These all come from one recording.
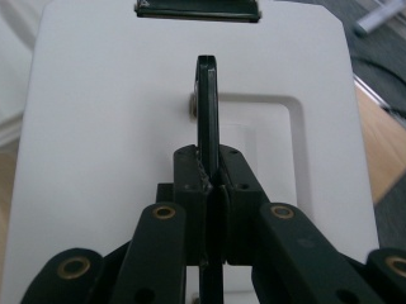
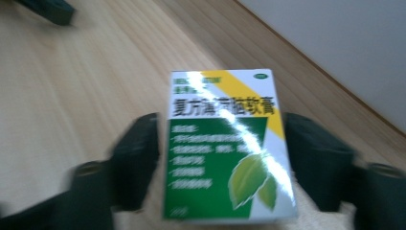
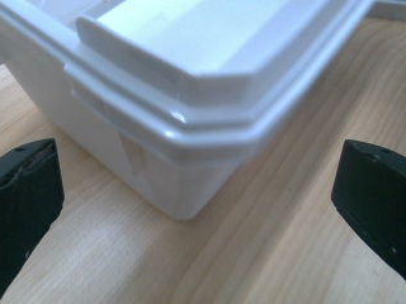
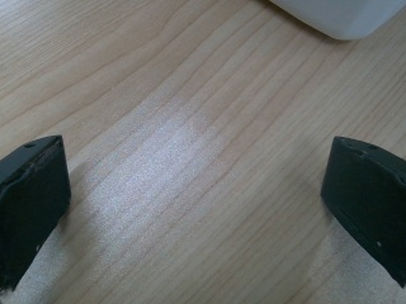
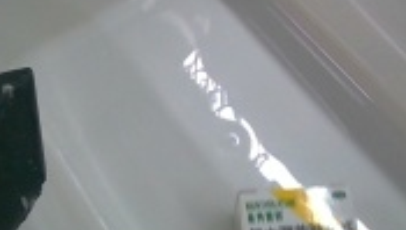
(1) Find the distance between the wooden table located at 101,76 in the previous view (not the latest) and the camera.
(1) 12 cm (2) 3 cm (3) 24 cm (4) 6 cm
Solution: 1
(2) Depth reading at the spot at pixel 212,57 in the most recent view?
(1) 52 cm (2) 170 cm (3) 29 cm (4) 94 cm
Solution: 3
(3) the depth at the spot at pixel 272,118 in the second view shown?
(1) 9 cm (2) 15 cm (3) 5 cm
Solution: 1
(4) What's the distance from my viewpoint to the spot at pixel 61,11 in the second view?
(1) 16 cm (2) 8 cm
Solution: 1
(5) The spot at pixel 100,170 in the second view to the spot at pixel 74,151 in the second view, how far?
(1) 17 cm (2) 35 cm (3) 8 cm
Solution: 3
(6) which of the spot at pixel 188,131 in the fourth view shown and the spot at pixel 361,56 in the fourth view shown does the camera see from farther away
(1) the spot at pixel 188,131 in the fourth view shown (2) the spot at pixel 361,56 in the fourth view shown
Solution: 2
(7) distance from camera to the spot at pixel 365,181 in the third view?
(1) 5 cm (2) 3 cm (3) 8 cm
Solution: 3
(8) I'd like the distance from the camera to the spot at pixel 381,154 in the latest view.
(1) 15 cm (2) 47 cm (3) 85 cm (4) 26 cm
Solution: 4
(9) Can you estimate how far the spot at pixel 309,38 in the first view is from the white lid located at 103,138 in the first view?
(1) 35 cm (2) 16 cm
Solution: 2
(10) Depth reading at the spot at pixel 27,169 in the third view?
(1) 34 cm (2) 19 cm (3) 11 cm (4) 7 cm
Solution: 4
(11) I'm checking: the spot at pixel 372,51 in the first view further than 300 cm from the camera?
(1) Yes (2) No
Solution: 2
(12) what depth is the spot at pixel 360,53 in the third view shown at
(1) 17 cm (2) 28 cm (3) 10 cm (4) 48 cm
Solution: 2
